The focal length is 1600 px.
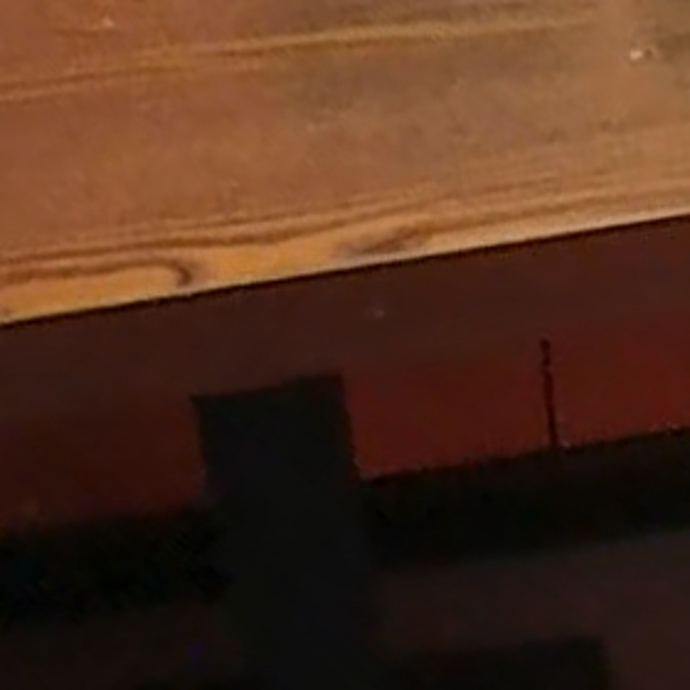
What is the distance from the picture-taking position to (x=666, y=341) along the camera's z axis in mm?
1375

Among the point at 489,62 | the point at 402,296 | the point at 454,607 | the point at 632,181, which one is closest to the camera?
the point at 632,181

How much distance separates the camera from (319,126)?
0.54 metres

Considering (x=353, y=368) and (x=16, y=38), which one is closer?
(x=16, y=38)

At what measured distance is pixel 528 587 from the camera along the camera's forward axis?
1.41 m

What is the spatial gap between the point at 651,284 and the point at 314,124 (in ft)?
2.74

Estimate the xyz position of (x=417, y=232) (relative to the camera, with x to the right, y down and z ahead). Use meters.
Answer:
(0.022, -0.034, 0.487)

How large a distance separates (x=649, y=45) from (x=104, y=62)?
20.1 cm

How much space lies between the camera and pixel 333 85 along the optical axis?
1.855ft

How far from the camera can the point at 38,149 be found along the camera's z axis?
0.55 metres

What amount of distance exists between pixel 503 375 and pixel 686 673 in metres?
0.31

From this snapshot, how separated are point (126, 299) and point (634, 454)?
960 millimetres

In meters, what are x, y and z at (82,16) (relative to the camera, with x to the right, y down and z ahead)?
(-0.104, -0.130, 0.629)

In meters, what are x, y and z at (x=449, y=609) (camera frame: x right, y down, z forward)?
(0.092, 0.231, 1.407)

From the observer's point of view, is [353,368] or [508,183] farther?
[353,368]

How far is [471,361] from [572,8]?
74.5 centimetres

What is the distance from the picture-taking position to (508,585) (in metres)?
1.41

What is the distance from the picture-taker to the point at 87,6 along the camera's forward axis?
0.64m

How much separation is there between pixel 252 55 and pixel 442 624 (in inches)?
35.27

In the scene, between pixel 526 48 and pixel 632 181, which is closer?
pixel 632 181

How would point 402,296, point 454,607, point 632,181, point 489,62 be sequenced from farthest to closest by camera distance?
point 454,607 → point 402,296 → point 489,62 → point 632,181

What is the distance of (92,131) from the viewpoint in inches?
21.96

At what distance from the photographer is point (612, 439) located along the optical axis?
4.569ft
